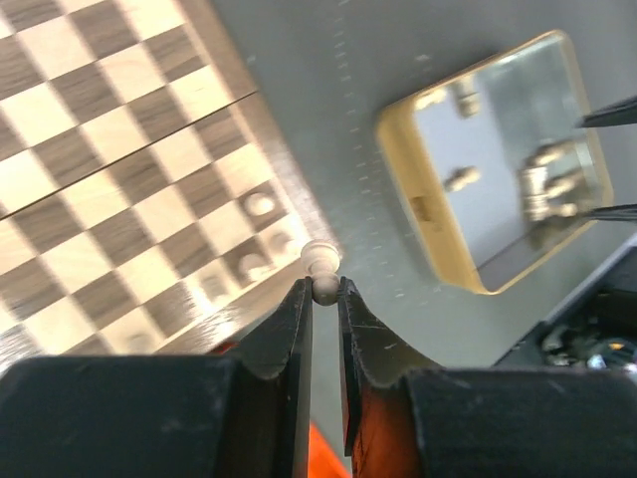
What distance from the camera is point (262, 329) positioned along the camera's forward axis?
0.314ft

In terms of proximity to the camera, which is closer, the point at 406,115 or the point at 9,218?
the point at 9,218

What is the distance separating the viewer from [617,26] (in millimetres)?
448

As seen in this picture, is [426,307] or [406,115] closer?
[406,115]

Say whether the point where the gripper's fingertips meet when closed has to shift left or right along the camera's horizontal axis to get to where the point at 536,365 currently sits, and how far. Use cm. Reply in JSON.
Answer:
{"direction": "right", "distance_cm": 1.8}

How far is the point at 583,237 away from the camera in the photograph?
1.486 feet

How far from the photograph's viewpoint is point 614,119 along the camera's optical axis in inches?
9.28

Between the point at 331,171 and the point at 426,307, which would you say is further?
the point at 426,307

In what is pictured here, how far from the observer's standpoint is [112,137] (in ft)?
0.81

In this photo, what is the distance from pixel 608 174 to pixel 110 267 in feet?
1.75

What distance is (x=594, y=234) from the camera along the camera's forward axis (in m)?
0.46

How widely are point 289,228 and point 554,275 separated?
12.89 inches

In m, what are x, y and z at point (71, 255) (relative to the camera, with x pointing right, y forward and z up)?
(-0.160, 0.244, -0.010)

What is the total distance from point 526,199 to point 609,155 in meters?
0.15

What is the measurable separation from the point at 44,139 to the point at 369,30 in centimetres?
26.3

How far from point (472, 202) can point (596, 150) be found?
0.643 feet

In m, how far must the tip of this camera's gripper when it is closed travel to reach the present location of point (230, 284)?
0.15

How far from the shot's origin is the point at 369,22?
13.20 inches

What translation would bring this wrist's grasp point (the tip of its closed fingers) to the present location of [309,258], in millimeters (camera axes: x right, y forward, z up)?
(-7, 6, 12)

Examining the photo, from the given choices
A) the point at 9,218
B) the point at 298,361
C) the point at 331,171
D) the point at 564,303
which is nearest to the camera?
the point at 298,361

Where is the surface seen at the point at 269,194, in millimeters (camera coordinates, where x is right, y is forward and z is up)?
(-40, 289, 33)

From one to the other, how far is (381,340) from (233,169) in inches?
8.56

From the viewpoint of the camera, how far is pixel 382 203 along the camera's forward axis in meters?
0.35

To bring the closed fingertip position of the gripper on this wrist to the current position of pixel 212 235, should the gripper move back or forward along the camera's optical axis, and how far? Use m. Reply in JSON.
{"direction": "forward", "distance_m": 0.126}

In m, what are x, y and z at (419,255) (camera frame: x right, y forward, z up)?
(0.091, 0.371, -0.015)

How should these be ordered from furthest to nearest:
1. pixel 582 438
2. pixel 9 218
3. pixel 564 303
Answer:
pixel 564 303
pixel 9 218
pixel 582 438

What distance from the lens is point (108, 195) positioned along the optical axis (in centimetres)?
25.0
